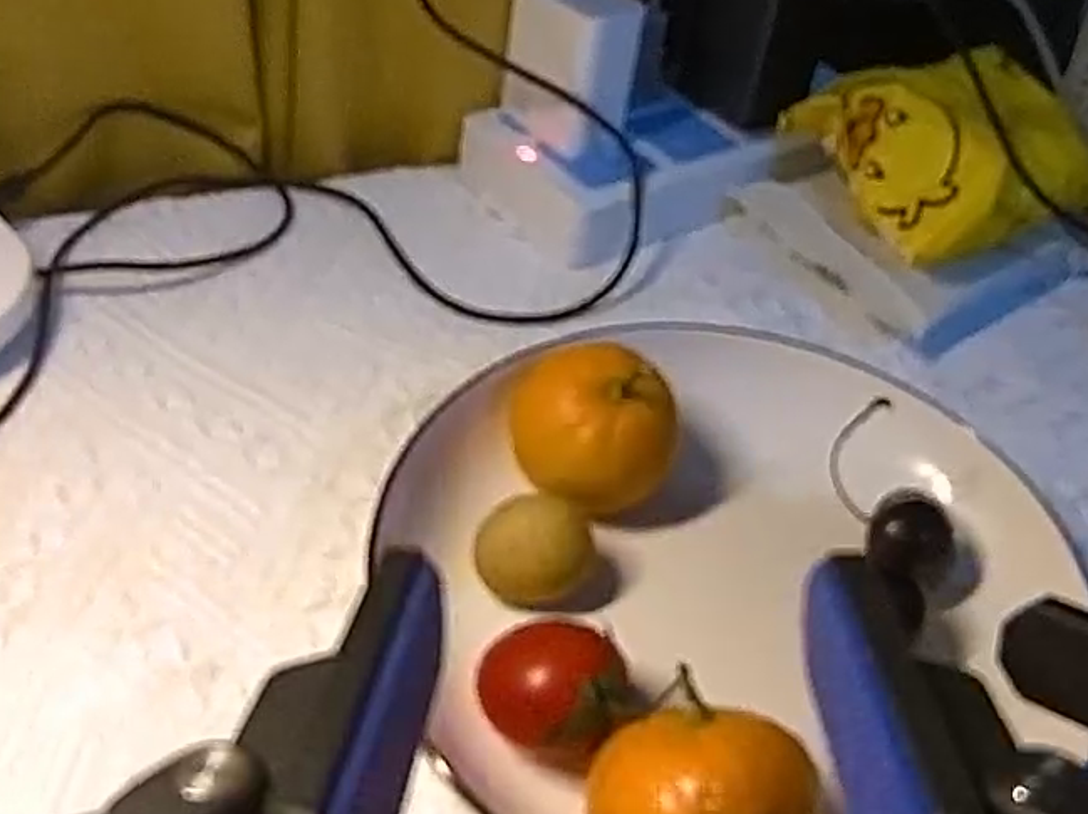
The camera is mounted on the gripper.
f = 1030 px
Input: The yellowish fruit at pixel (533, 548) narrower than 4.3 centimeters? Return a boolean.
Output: True
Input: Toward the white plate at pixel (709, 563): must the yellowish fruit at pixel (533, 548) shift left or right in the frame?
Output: right
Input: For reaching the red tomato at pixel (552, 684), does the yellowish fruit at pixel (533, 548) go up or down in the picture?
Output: down
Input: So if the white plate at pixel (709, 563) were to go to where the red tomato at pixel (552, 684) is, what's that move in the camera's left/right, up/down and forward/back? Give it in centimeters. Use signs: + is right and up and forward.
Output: (-3.6, -0.9, -6.5)
